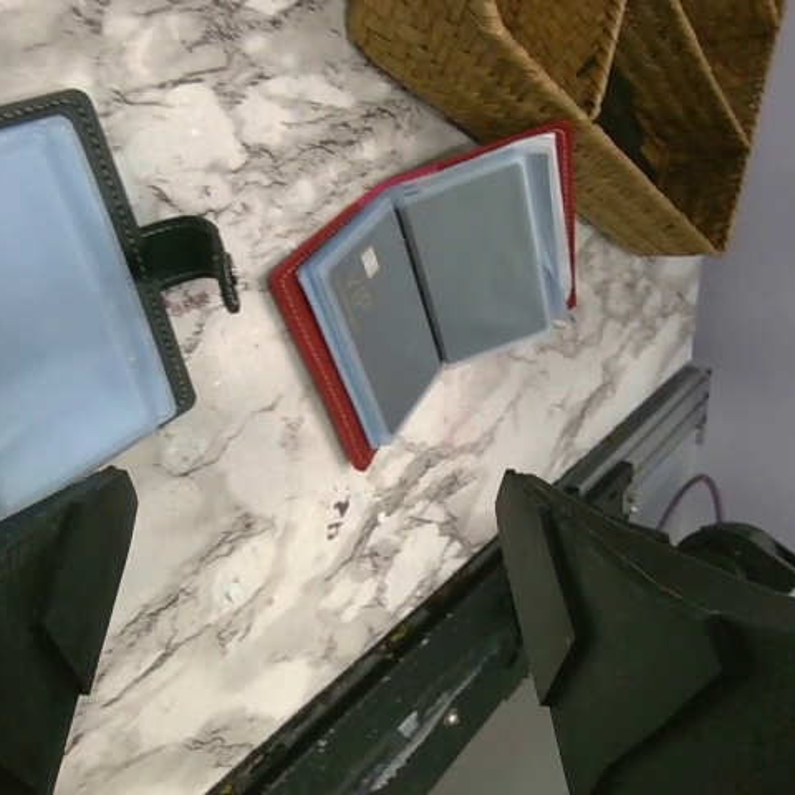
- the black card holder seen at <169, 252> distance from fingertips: 10 centimetres
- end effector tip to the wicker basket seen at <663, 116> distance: 42 centimetres
